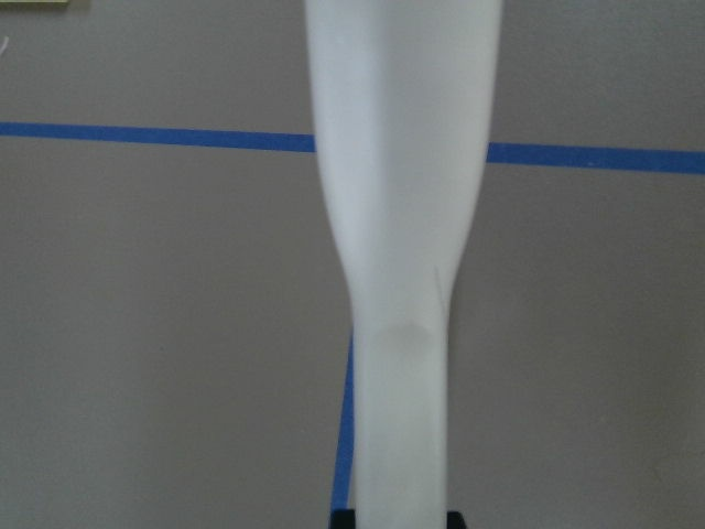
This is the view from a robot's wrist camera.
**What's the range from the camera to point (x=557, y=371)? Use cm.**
25.4

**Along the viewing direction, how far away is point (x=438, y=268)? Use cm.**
16.9

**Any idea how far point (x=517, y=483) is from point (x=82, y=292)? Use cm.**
30.5

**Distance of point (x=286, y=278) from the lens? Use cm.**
30.2

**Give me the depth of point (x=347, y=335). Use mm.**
291

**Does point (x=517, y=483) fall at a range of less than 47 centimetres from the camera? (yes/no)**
Yes.

